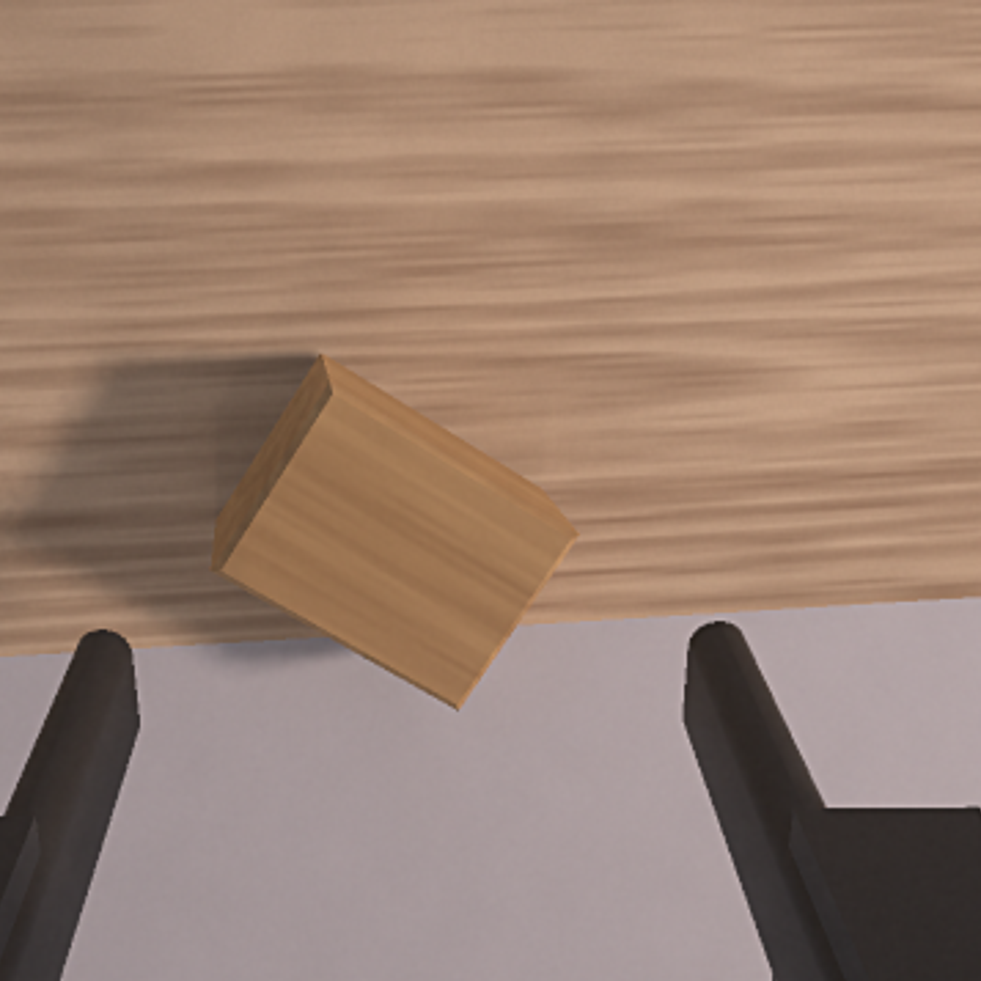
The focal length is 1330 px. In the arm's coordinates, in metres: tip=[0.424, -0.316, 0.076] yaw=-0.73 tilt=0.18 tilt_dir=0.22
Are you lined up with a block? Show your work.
Block: pixel (388, 534)
Spot straight below the gripper: (375, 560)
Offset right in the image ≈ 0.002 m
Offset up in the image ≈ 0.004 m
Image right, in the arm's axes = (cos(yaw), sin(yaw)) = (cos(-0.73), sin(-0.73)) = (0.745, -0.667)
Image up, in the arm's axes = (-sin(yaw), cos(yaw)) = (0.667, 0.745)
Move = offset right * image right + offset up * image up = 0.002 * (0.745, -0.667) + 0.004 * (0.667, 0.745) = (0.004, 0.002) m
New position = tip + move = (0.424, -0.316) + (0.004, 0.002) = (0.428, -0.314) m
Distance to move = sqrt(0.004^2 + 0.002^2) = 0.004 m
Lined up (within 0.02 m)? 0.004 < 0.02, so yes
